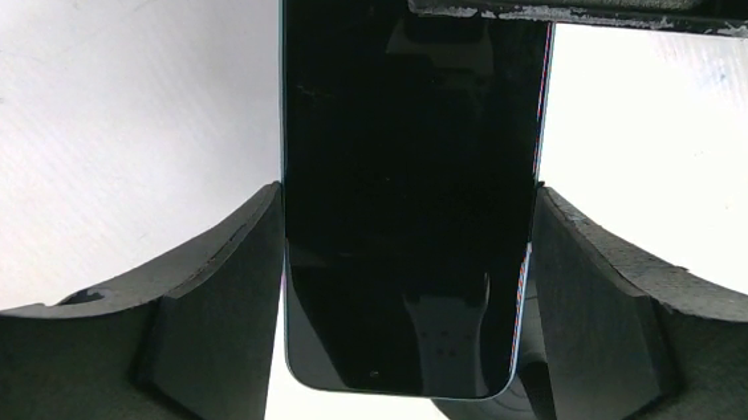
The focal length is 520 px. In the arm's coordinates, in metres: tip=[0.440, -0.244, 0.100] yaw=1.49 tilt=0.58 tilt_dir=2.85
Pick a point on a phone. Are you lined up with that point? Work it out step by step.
Phone: at (406, 143)
Spot straight below the gripper: (414, 197)
Gap right in the picture ≈ -0.002 m
Gap up in the picture ≈ 0.017 m
Picture right, in the arm's axes = (cos(yaw), sin(yaw)) = (cos(1.49), sin(1.49)) = (0.081, 0.997)
Picture up, in the arm's axes = (-sin(yaw), cos(yaw)) = (-0.997, 0.081)
Move = gap right × picture right + gap up × picture up = -0.002 × (0.081, 0.997) + 0.017 × (-0.997, 0.081) = (-0.017, -0.001) m
Goal = tip + move = (0.440, -0.244) + (-0.017, -0.001) = (0.423, -0.245) m
Distance to move = √((-0.017)² + (-0.001)²) = 0.017 m
Lined up (within 0.02 m)? 0.017 < 0.02, so yes
